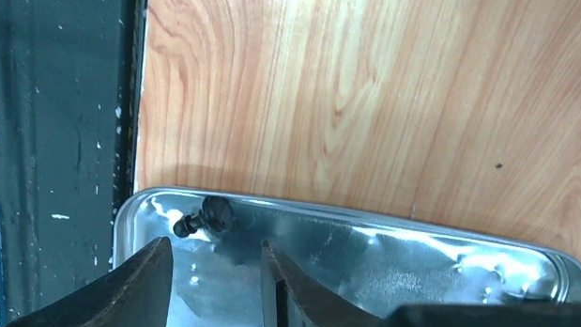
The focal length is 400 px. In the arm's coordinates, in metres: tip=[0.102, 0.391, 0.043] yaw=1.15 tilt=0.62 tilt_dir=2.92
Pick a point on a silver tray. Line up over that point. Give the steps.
Silver tray: at (390, 260)
Going straight down, the gripper lands at: (224, 228)
Error right in the image ≈ 0.068 m
Error up in the image ≈ -0.011 m
Image right, in the arm's axes = (cos(yaw), sin(yaw)) = (cos(1.15), sin(1.15)) = (0.408, 0.913)
Image up, in the arm's axes = (-sin(yaw), cos(yaw)) = (-0.913, 0.408)
Move = error right × image right + error up × image up = 0.068 × (0.408, 0.913) + (-0.011) × (-0.913, 0.408) = (0.038, 0.058) m
New position = tip + move = (0.102, 0.391) + (0.038, 0.058) = (0.140, 0.449) m
Distance to move = √(0.038² + 0.058²) = 0.069 m
Lined up to begin with (within 0.02 m)? 0.069 ≥ 0.02, so no
